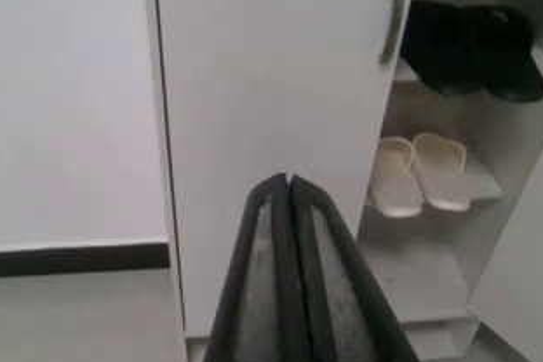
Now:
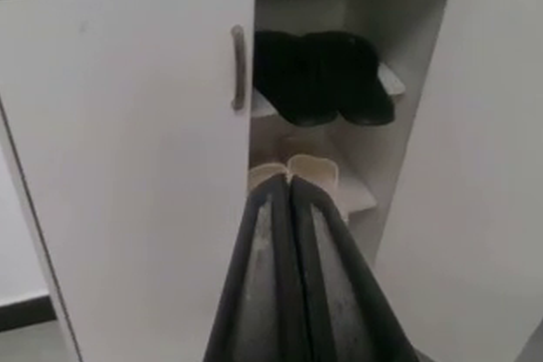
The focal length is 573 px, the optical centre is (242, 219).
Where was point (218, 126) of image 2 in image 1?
[357, 86]
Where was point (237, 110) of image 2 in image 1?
[383, 65]
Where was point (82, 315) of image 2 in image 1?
[194, 256]
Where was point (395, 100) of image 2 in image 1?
out of view
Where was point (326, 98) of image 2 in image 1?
[473, 69]
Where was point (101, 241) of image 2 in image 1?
[226, 182]
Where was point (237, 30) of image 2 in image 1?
out of view
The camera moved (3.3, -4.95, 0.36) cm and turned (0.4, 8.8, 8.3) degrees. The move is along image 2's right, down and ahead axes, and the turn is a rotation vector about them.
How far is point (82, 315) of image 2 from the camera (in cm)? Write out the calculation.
Same point in image 1: (194, 256)
Lens distortion: small
Corrected for the turn = (194, 256) rotated by (-0.4, -8.8, -8.3) degrees = (110, 274)
Parallax in y = 274 − 315 = -41 px
Pixels from centre = 274 − 219 = 55 px
Depth = (focal length × move down − pixels from centre × move ahead) / parallax = (573 × (-4.95) − 55 × 0.36) / (-41) = (-2836.35 − 19.8) / (-41) = -2856.15 / (-41) = 69.7 cm
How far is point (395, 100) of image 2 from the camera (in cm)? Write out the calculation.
Same point in image 1: out of view, so can't triangulate
Depth ≈ 72.0 cm
